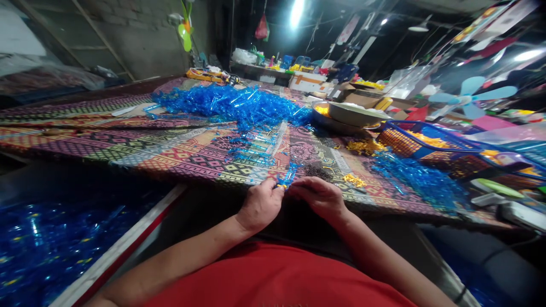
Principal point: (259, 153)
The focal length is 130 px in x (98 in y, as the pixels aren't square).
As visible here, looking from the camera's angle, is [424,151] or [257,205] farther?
[424,151]

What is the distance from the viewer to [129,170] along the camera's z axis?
322 millimetres

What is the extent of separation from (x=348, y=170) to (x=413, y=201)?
0.197m

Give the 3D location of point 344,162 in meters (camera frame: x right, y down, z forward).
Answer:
(0.308, 0.045, 0.488)

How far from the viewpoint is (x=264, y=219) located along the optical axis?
0.207 metres

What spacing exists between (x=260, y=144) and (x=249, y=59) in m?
2.914

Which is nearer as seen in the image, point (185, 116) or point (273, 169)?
point (273, 169)

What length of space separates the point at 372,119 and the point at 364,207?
44.2 cm

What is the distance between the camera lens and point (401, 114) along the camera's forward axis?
80.5 centimetres

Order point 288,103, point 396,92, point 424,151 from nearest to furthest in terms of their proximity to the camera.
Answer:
point 424,151 → point 288,103 → point 396,92

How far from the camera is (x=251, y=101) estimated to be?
2.075 ft

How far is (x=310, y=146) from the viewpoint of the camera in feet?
1.754

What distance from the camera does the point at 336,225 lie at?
0.227m

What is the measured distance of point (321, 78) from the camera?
7.254 ft

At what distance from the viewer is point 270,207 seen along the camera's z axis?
0.215 m

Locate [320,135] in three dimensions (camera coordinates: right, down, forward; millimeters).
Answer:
(290, -112, 634)

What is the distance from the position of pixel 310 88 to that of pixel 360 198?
2383 mm

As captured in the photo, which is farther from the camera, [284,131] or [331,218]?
[284,131]

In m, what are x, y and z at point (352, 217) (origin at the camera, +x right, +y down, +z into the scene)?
(0.162, 0.148, 0.234)

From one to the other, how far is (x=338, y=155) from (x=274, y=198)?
409 millimetres

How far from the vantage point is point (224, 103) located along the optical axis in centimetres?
61.3

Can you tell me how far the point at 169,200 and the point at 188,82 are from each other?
0.989 metres

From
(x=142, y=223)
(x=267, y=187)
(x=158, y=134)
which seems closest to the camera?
(x=267, y=187)
